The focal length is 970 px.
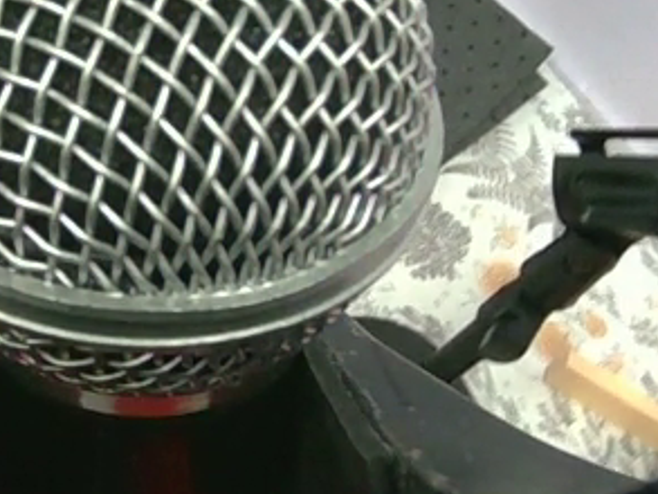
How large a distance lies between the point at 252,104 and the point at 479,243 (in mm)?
578

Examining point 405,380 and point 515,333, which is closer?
point 405,380

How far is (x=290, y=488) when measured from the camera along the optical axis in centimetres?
10.9

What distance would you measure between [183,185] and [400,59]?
0.90 inches

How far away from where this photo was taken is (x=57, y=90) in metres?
0.073

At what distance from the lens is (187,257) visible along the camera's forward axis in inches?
3.10

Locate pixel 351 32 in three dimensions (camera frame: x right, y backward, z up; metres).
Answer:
(0.002, -0.081, 0.018)

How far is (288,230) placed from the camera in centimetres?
8.1

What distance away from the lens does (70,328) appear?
79 millimetres

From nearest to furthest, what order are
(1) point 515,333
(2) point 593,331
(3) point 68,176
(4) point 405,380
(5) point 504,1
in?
(3) point 68,176 → (4) point 405,380 → (1) point 515,333 → (2) point 593,331 → (5) point 504,1

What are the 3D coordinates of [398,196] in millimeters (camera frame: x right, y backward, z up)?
(6, -88, 5)

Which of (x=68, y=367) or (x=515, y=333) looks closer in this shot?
(x=68, y=367)

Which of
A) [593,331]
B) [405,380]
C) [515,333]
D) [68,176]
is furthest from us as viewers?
[593,331]

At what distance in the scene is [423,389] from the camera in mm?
98

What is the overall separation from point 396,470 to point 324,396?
2.1cm

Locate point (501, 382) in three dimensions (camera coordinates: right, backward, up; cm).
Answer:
(9.5, -59.4, -7.6)

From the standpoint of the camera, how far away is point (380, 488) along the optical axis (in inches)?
2.79

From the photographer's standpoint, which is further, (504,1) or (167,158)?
(504,1)

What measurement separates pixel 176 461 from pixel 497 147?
614mm

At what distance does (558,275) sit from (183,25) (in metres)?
0.351

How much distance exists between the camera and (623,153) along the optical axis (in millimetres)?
373

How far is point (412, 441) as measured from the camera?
0.084 m

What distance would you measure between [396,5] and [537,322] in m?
0.352
